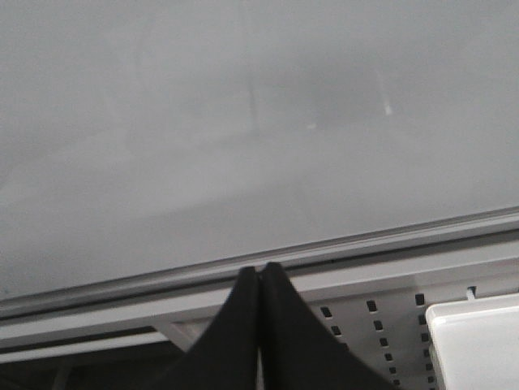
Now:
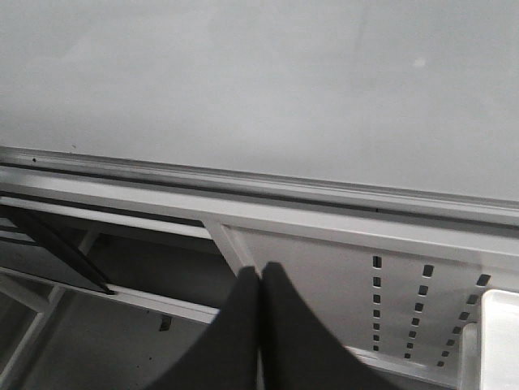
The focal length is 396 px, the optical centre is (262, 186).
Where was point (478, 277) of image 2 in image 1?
[415, 298]
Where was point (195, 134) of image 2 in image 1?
[114, 248]
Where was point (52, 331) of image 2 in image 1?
out of view
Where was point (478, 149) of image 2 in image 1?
[352, 194]
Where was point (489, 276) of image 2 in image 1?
[422, 294]
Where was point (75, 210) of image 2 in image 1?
[27, 353]
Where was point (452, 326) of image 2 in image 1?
[420, 350]
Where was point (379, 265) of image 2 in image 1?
[330, 314]
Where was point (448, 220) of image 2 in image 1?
[364, 256]
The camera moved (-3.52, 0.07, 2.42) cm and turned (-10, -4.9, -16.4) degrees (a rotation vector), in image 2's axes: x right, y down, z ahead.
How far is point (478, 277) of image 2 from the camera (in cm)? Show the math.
Same point in image 1: (415, 298)
Lens distortion: small
Corrected for the turn = (415, 298) rotated by (10, 4.9, 16.4) degrees = (419, 272)
Parallax in x = 419 - 478 = -59 px
Pixels from centre = 419 - 262 = 157 px
Depth = (focal length * move right - pixels from centre * move ahead) / parallax = (396 * (-3.52) - 157 * 2.42) / (-59) = (-1393.92 - 379.94) / (-59) = -1773.86 / (-59) = 30.1 cm
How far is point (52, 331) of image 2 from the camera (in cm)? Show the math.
Same point in image 1: out of view, so can't triangulate
Depth: about 120.5 cm
